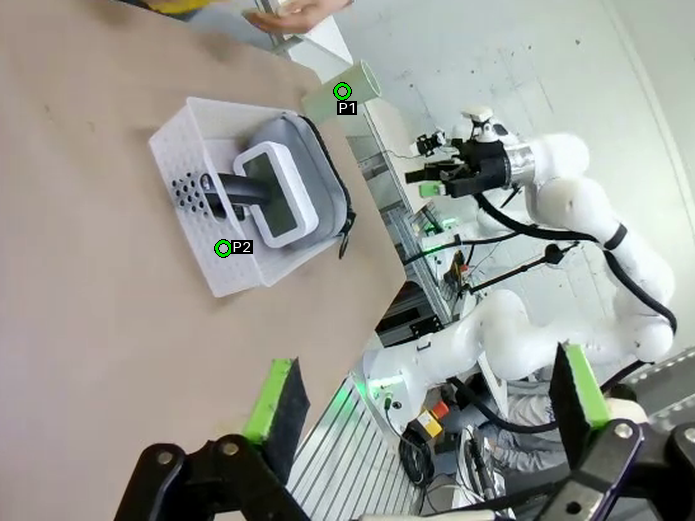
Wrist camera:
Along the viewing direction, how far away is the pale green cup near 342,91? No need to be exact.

Around 937 millimetres.

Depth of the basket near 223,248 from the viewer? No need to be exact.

The basket near 223,248 sits about 460 millimetres away.

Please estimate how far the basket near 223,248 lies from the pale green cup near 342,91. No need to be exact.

About 569 millimetres, straight-line.

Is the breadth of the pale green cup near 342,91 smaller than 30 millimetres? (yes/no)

No.

